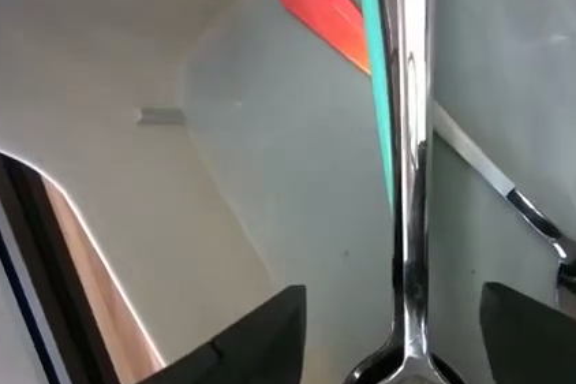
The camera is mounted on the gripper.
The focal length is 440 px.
Q1. Taking image rows numbered from the bottom, is the row of the shiny silver metal spoon seen at x=401, y=248 minus the row of the orange-handled utensil seen at x=322, y=7 negative or positive?
A1. Negative.

Q2. Rotating the picture 90 degrees counterclockwise, which would sit farther right, the orange-handled utensil seen at x=322, y=7 or the shiny silver metal spoon seen at x=401, y=248?
A2. The shiny silver metal spoon.

